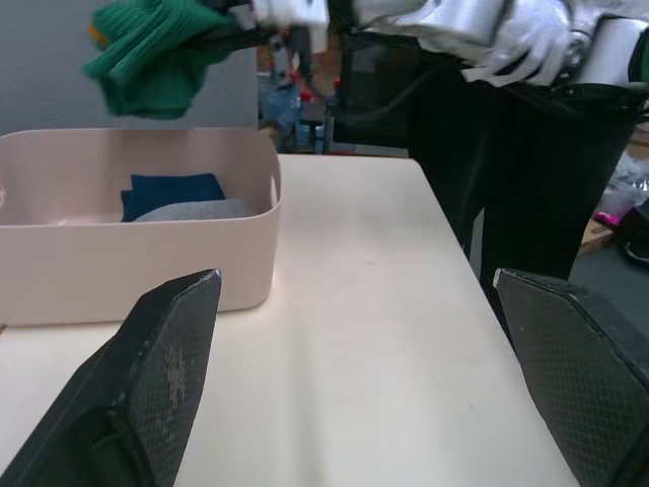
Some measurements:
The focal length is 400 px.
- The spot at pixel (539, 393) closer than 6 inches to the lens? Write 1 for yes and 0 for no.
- 1
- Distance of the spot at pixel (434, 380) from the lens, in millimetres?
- 290 millimetres
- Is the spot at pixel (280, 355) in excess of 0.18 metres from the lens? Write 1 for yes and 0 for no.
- 1
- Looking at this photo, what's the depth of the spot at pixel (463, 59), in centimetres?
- 36.7 centimetres
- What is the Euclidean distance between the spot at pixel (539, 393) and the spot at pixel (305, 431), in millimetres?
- 202 millimetres
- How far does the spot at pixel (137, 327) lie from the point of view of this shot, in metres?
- 0.067 metres
